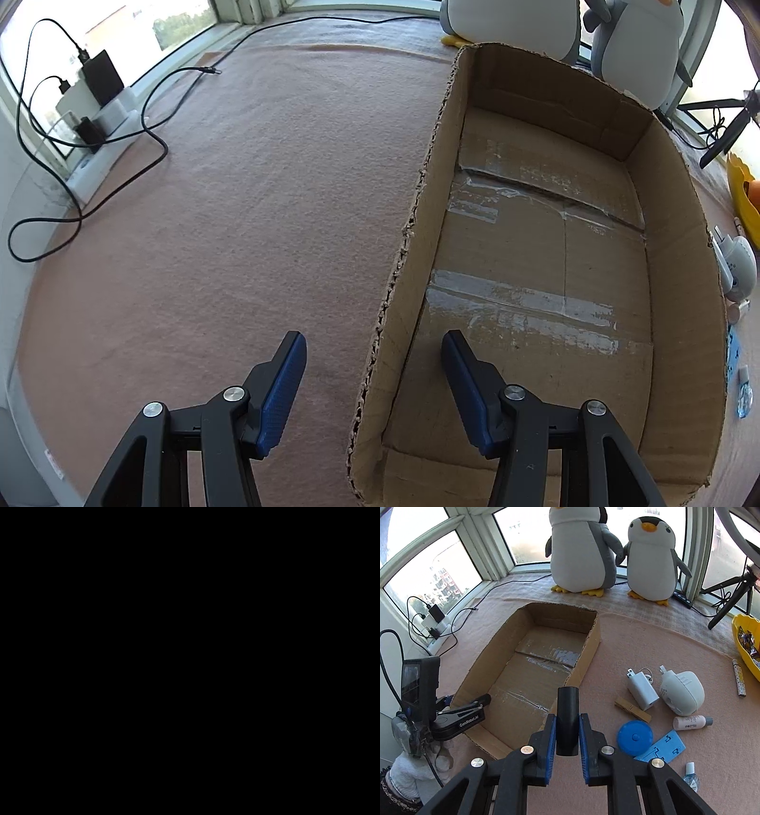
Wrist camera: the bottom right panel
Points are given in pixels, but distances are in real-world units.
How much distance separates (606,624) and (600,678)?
0.125 metres

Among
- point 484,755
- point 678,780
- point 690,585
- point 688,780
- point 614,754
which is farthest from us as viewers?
point 690,585

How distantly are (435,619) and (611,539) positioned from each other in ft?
1.912

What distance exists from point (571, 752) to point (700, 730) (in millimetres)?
217

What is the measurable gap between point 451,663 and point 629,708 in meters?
0.448

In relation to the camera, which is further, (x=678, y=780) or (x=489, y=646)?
(x=489, y=646)

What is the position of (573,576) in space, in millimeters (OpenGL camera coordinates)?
(8, 214, -376)

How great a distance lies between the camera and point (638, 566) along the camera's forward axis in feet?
0.975

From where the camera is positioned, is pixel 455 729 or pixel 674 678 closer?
pixel 455 729

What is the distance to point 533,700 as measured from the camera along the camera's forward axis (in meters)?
0.255

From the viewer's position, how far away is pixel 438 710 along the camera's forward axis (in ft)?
0.662

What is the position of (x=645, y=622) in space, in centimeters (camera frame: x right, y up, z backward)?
(15.7, 8.3, -31.2)

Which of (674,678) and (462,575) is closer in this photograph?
(674,678)

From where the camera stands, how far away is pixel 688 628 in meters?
0.286

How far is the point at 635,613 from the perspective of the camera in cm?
33.5

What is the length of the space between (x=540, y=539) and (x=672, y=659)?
0.560m

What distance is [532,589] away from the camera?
0.486 meters

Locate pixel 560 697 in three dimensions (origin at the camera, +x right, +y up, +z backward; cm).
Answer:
(-0.7, -2.6, -11.6)

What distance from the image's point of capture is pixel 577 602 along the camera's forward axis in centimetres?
39.0

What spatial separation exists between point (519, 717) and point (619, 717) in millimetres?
155

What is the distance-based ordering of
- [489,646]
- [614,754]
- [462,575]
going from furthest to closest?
[462,575]
[489,646]
[614,754]

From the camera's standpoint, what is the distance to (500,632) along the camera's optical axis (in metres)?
0.289

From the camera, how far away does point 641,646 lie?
281 millimetres
